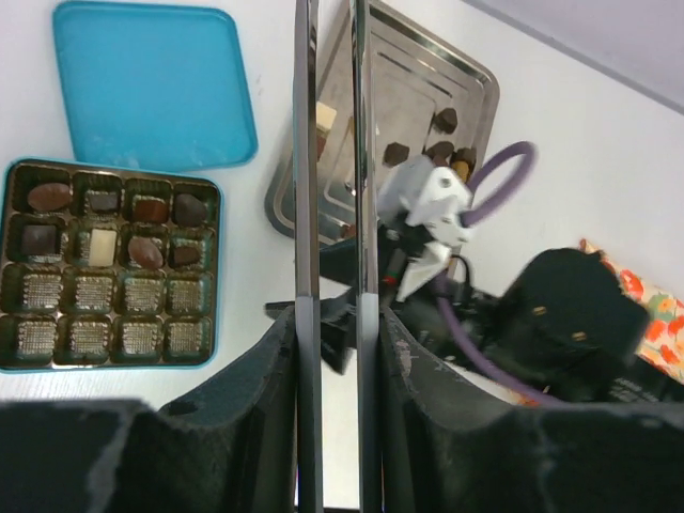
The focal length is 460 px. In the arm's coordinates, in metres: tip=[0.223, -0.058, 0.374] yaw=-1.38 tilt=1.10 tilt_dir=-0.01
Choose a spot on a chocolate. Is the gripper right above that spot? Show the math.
Chocolate: pixel (49, 197)
Going straight down, the gripper lands at: (214, 334)
Error right in the image: about -0.152 m
Error up in the image: about 0.122 m
Image right, in the arm's axes = (cos(yaw), sin(yaw)) = (cos(-1.38), sin(-1.38)) = (0.190, -0.982)
Image up, in the arm's axes = (-sin(yaw), cos(yaw)) = (0.982, 0.190)
Move = error right * image right + error up * image up = -0.152 * (0.190, -0.982) + 0.122 * (0.982, 0.190) = (0.091, 0.172) m
Target = tip + move = (0.223, -0.058) + (0.091, 0.172) = (0.314, 0.114) m
Distance to move = sqrt(0.091^2 + 0.172^2) = 0.195 m
Lined up (within 0.02 m)? 0.195 >= 0.02, so no
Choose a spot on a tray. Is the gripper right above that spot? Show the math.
Tray: pixel (119, 314)
Going straight down, the gripper lands at: (214, 334)
Error right in the image: about -0.087 m
Error up in the image: about 0.018 m
Image right, in the arm's axes = (cos(yaw), sin(yaw)) = (cos(-1.38), sin(-1.38)) = (0.190, -0.982)
Image up, in the arm's axes = (-sin(yaw), cos(yaw)) = (0.982, 0.190)
Move = error right * image right + error up * image up = -0.087 * (0.190, -0.982) + 0.018 * (0.982, 0.190) = (0.001, 0.089) m
Target = tip + move = (0.223, -0.058) + (0.001, 0.089) = (0.224, 0.031) m
Distance to move = sqrt(0.001^2 + 0.089^2) = 0.089 m
Lined up (within 0.02 m)? 0.089 >= 0.02, so no
